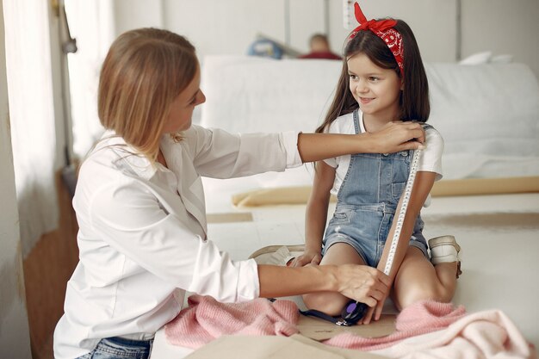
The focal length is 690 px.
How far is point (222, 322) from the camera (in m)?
1.371
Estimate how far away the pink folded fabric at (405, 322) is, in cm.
131.1
